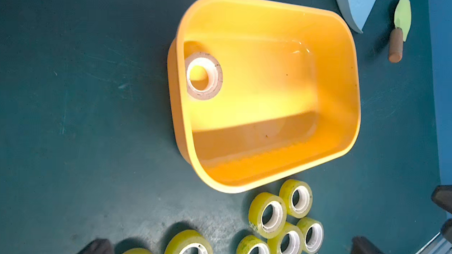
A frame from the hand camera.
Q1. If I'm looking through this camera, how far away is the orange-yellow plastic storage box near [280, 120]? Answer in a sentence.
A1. The estimated depth of the orange-yellow plastic storage box near [280, 120] from the camera is 32.4 centimetres.

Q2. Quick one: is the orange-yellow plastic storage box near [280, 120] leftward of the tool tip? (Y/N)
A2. N.

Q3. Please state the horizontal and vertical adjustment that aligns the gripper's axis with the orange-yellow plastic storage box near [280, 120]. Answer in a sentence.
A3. The alignment correction needed for the orange-yellow plastic storage box near [280, 120] in gripper coordinates is 6.4 centimetres right and 8.2 centimetres down.

